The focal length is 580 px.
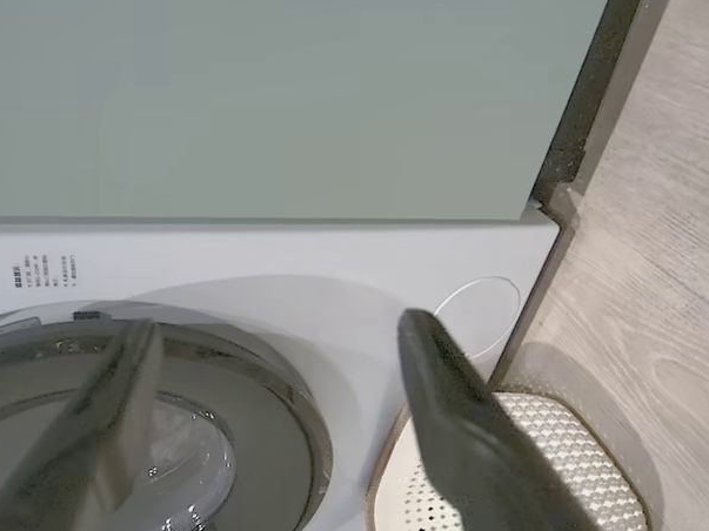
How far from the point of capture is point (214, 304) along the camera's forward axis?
0.484 meters

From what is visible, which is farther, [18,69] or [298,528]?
[298,528]

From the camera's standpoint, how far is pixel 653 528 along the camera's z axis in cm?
54.4

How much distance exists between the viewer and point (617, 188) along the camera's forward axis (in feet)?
1.903

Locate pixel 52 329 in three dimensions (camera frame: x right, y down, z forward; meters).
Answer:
(-0.227, 0.049, 0.404)

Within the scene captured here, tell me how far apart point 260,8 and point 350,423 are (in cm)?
44.4

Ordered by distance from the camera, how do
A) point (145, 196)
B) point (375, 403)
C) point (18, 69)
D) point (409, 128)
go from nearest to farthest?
point (18, 69)
point (145, 196)
point (409, 128)
point (375, 403)

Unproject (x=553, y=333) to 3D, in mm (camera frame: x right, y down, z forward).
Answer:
(213, 75, 656)

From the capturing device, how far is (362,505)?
0.747 meters

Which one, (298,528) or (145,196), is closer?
(145,196)

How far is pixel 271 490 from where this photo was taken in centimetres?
61.3

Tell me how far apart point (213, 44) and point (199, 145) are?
71mm

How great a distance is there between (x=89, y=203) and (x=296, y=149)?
0.522 feet

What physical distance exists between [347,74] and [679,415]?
15.90 inches

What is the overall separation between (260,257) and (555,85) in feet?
0.940

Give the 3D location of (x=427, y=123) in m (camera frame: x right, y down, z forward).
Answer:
(0.057, -0.114, 0.472)

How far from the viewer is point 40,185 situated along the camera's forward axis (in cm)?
37.2

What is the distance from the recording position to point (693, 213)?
0.514 metres

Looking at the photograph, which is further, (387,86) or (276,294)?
(276,294)

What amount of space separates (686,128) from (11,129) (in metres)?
0.535

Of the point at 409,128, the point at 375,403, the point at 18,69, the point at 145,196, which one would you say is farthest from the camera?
the point at 375,403

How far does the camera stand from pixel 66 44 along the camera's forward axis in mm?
335

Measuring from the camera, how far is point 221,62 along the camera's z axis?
1.249 feet
